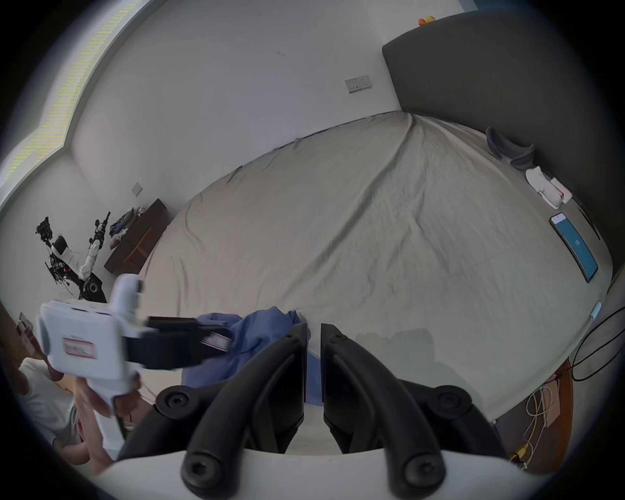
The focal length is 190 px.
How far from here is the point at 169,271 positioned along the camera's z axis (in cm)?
61.8

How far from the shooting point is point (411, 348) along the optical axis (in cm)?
18.5

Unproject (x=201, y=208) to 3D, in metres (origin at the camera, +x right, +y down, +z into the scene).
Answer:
(-0.681, -0.257, 0.997)

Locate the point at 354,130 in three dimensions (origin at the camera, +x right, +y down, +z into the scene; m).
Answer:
(0.234, -0.675, 0.882)

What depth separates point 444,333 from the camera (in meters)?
0.177

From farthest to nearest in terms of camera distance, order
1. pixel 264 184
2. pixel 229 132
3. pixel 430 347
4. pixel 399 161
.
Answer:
pixel 229 132, pixel 264 184, pixel 399 161, pixel 430 347

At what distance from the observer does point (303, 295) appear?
0.306 meters

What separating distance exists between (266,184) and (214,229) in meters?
0.292

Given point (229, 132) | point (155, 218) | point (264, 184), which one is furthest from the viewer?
point (155, 218)

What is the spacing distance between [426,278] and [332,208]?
273 mm

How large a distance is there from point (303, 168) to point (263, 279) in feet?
1.754

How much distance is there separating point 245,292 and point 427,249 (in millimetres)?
353

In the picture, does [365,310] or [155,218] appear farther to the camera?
[155,218]

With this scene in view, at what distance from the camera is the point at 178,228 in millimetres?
996

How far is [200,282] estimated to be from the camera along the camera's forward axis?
46.4 centimetres

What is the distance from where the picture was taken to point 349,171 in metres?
0.537

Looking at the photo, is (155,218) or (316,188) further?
(155,218)

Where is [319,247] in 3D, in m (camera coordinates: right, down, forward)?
(0.015, -0.005, 0.365)

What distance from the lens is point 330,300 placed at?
0.913ft

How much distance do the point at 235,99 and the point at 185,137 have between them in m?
0.513

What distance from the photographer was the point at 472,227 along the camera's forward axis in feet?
0.806

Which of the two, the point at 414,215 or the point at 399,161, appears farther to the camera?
the point at 399,161

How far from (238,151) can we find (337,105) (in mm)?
806
